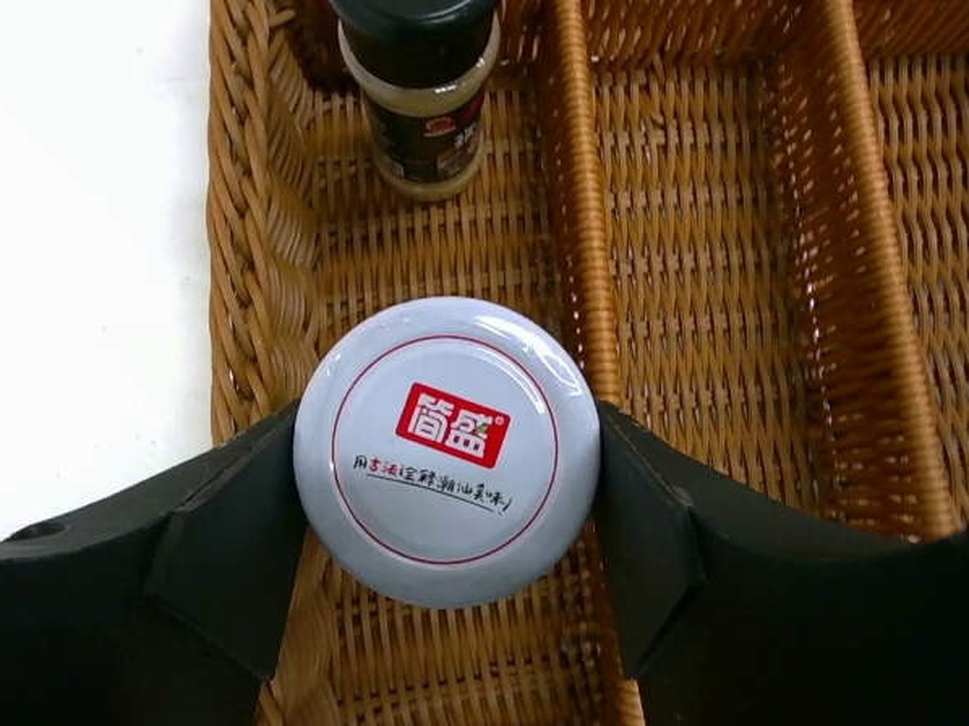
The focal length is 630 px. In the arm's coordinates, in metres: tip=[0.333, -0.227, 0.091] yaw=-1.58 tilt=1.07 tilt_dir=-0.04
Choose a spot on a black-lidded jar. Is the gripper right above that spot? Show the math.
Black-lidded jar: at (420, 33)
Where the gripper would land: (450, 416)
Gap right in the image ≈ -0.007 m
Gap up in the image ≈ 0.077 m
Image right, in the arm's axes = (cos(yaw), sin(yaw)) = (cos(-1.58), sin(-1.58)) = (-0.009, -1.000)
Image up, in the arm's axes = (-sin(yaw), cos(yaw)) = (1.000, -0.009)
Move = gap right * image right + gap up * image up = -0.007 * (-0.009, -1.000) + 0.077 * (1.000, -0.009) = (0.077, 0.006) m
New position = tip + move = (0.333, -0.227) + (0.077, 0.006) = (0.410, -0.221) m
Length of the move = sqrt(0.077^2 + 0.006^2) = 0.077 m
Lined up (within 0.02 m)? 0.077 >= 0.02, so no
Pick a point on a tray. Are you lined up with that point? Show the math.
Tray: at (679, 206)
Where the gripper would land: (450, 416)
Gap right in the image ≈ 0.086 m
Gap up in the image ≈ 0.082 m
Image right, in the arm's axes = (cos(yaw), sin(yaw)) = (cos(-1.58), sin(-1.58)) = (-0.009, -1.000)
Image up, in the arm's axes = (-sin(yaw), cos(yaw)) = (1.000, -0.009)
Move = gap right * image right + gap up * image up = 0.086 * (-0.009, -1.000) + 0.082 * (1.000, -0.009) = (0.081, -0.087) m
New position = tip + move = (0.333, -0.227) + (0.081, -0.087) = (0.414, -0.314) m
Length of the move = sqrt(0.081^2 + (-0.087)^2) = 0.119 m
Lined up (within 0.02 m)? 0.119 >= 0.02, so no
